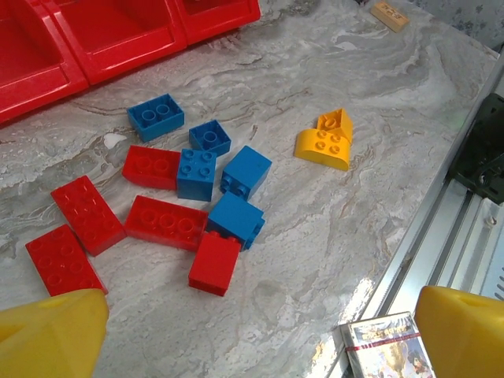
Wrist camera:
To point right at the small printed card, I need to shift 10.1 centimeters to the right and 14.9 centimeters down.
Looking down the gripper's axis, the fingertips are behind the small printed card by 9.7 centimeters.
